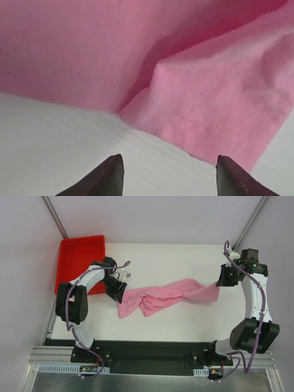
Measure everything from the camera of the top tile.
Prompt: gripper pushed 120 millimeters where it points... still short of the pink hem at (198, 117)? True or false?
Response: False.

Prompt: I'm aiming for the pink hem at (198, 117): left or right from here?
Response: Right.

